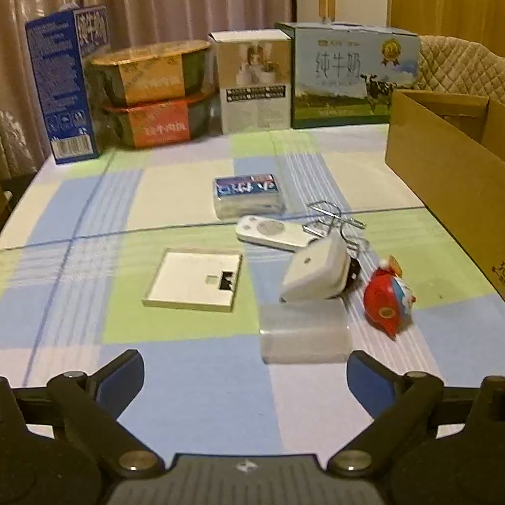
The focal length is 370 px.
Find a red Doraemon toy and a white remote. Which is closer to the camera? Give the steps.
Red Doraemon toy: at (390, 299), depth ~ 28.8 cm
White remote: at (261, 230), depth ~ 41.2 cm
Depths: 28.8 < 41.2
Answer: red Doraemon toy
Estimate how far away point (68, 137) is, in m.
0.56
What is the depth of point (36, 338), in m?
0.31
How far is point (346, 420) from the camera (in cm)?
24.9
